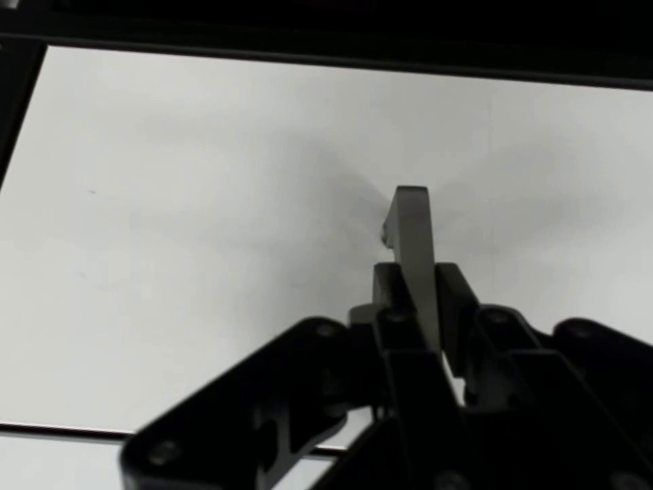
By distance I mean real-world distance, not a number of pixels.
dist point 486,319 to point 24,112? 211 mm
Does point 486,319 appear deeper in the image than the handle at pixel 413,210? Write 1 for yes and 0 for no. 0
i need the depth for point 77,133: 216 mm
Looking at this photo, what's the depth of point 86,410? 177 mm
